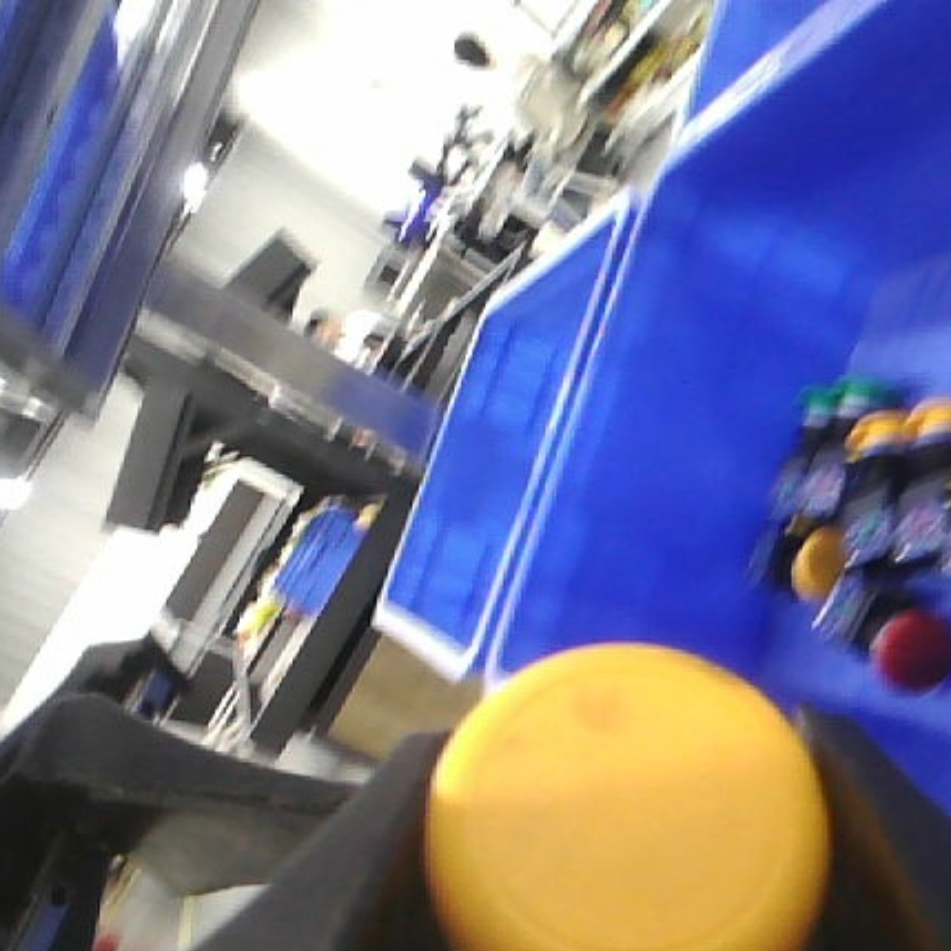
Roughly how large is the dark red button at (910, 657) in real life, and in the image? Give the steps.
Physical size ≈ 3.8 cm
Edges: (887, 681), (945, 623)
Size in the image = √((945 - 887)² + (681 - 623)²) = 82 px
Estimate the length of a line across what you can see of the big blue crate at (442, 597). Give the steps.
Physical size ≈ 33.4 cm
Edges: (422, 654), (567, 242)
Size in the image = √((567 - 422)² + (654 - 242)²) = 437 px
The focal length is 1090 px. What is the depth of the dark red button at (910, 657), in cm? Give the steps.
Distance from the camera = focal length · physical size / size in the image = 1090 · 3.8 / 82 = 50.5 cm
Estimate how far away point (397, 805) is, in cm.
9.4
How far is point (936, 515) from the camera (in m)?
0.515
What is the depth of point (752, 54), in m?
0.663
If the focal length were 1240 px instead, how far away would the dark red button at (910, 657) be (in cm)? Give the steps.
Distance from the camera = focal length · physical size / size in the image = 1240 · 3.8 / 82 = 57.5 cm
